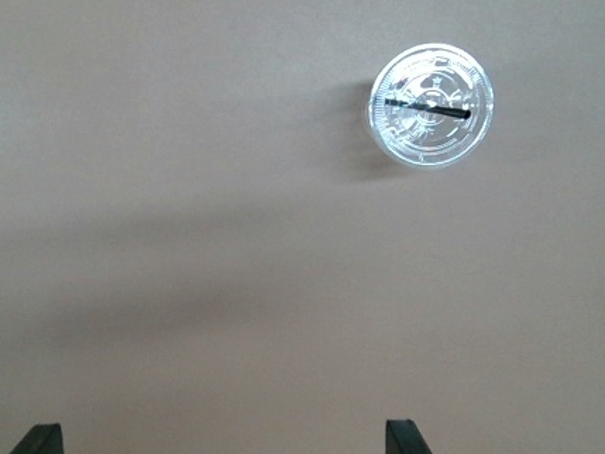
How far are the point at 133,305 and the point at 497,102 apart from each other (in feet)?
1.481

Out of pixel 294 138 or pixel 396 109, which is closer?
pixel 396 109

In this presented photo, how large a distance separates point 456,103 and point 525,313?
0.297 meters

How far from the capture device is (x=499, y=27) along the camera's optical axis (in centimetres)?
56.9

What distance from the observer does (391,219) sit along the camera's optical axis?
0.602m

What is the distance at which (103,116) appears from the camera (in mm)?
570

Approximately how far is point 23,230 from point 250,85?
30.0 cm

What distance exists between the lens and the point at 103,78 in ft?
1.847

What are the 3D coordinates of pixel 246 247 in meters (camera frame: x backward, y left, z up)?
(-0.602, 0.063, -0.023)

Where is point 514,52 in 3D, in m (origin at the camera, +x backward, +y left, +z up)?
(-0.573, -0.215, 0.178)

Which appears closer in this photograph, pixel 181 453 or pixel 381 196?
pixel 381 196

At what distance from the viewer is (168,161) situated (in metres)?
0.581

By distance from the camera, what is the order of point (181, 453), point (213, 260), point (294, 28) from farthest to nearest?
point (181, 453)
point (213, 260)
point (294, 28)

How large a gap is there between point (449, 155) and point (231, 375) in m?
0.354

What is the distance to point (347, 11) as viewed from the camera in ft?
1.840

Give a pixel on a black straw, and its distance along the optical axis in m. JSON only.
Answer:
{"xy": [433, 109], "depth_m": 0.438}

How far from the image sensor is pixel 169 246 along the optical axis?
23.56 inches

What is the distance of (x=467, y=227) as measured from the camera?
0.607 meters
